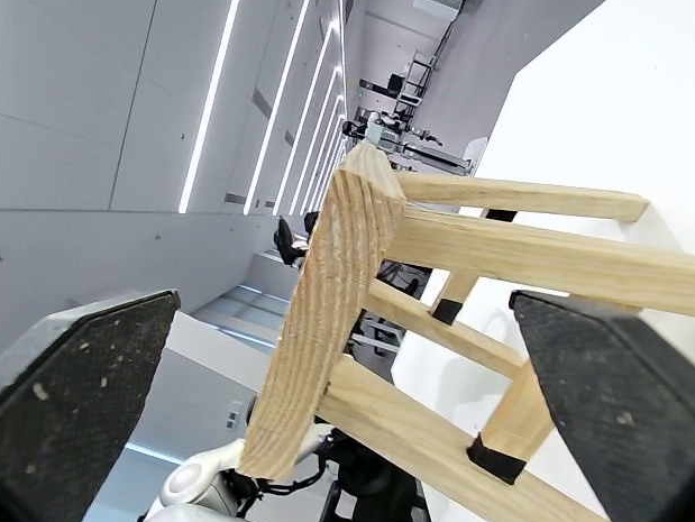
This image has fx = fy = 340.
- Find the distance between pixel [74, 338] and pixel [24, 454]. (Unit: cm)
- 2.3cm
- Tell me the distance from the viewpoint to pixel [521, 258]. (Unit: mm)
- 144mm
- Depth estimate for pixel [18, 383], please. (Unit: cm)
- 5.9cm
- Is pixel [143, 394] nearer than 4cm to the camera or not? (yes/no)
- no
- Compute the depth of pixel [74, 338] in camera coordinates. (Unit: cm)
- 6.3cm
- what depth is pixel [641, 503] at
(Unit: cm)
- 6.2cm
